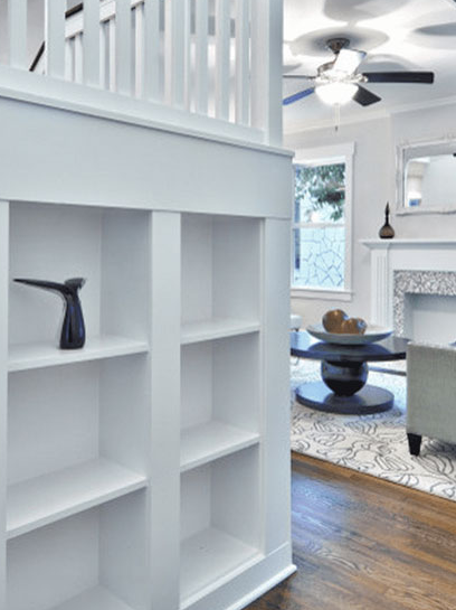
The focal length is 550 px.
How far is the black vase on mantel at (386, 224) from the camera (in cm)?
551.2
